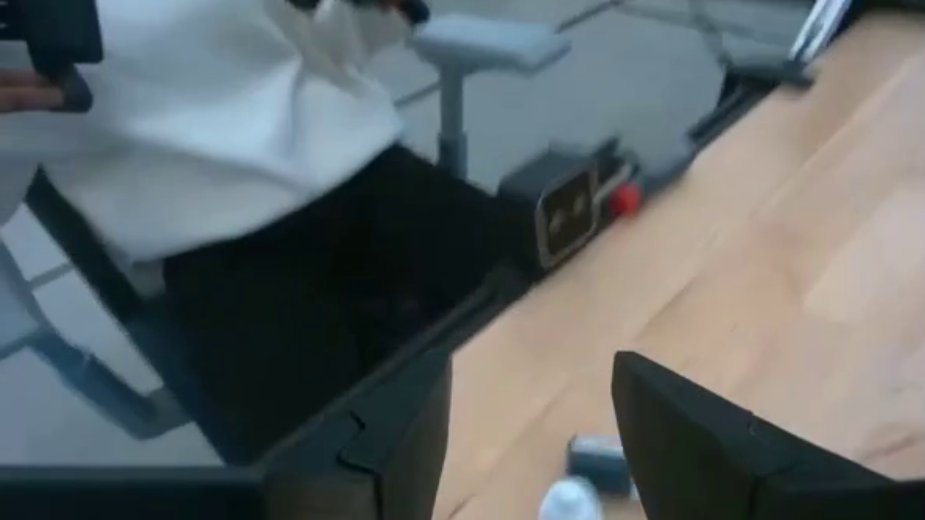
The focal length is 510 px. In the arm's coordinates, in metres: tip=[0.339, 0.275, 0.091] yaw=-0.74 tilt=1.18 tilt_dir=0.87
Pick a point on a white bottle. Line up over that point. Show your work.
White bottle: pixel (575, 505)
Going straight down, the gripper lands at: (549, 486)
Offset right in the image ~ 0.008 m
Offset up in the image ~ -0.005 m
Image right, in the arm's axes = (cos(yaw), sin(yaw)) = (cos(-0.74), sin(-0.74)) = (0.738, -0.674)
Image up, in the arm's axes = (-sin(yaw), cos(yaw)) = (0.674, 0.738)
Move = offset right * image right + offset up * image up = 0.008 * (0.738, -0.674) + (-0.005) * (0.674, 0.738) = (0.003, -0.009) m
Goal = tip + move = (0.339, 0.275) + (0.003, -0.009) = (0.342, 0.266) m
Distance to move = sqrt(0.003**2 + (-0.009)**2) = 0.009 m
Lined up before the move (within 0.02 m)? 0.009 < 0.02, so yes
